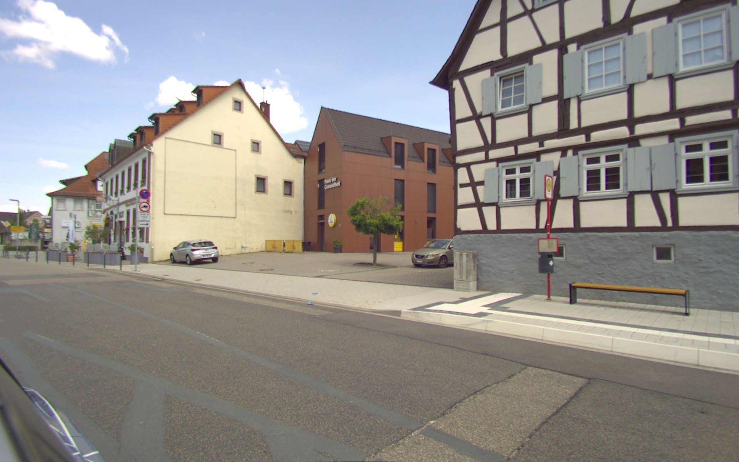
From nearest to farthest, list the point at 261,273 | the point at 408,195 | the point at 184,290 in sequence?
1. the point at 184,290
2. the point at 261,273
3. the point at 408,195

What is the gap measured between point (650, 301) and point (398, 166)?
24152 mm

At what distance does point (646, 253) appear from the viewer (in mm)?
8681

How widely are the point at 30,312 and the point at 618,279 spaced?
1340 centimetres

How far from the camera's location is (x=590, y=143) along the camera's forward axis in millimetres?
9335

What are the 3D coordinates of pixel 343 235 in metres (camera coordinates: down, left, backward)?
(0.42, 1.47, -28.53)

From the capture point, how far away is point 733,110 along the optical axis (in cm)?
776

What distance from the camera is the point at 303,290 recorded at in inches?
532

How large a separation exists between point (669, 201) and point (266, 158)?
28.5 meters

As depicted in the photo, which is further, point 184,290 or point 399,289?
point 184,290

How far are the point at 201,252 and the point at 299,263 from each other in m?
5.84

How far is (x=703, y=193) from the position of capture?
803 centimetres

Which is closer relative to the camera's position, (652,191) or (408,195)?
(652,191)

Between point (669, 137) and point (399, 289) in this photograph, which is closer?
point (669, 137)

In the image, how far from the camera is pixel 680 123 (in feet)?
27.2

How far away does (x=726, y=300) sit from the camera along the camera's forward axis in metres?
7.79

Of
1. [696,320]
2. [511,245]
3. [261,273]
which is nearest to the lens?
[696,320]

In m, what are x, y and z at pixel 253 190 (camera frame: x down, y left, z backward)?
(-3.11, 8.92, -31.17)

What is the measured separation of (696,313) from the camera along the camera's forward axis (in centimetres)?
781

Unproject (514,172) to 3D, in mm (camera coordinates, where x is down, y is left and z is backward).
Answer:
(-1567, -4262, -10835)

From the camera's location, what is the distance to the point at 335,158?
29.6 metres

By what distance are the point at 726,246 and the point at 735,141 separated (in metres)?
2.08

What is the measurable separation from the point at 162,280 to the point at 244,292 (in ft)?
23.6
